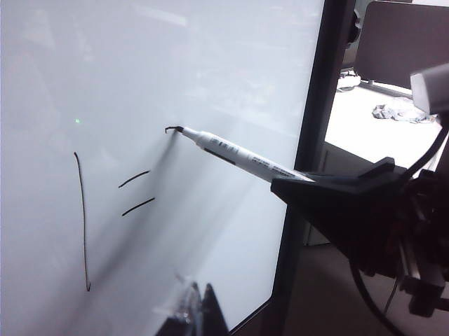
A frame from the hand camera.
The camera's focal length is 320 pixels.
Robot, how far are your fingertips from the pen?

156 millimeters.

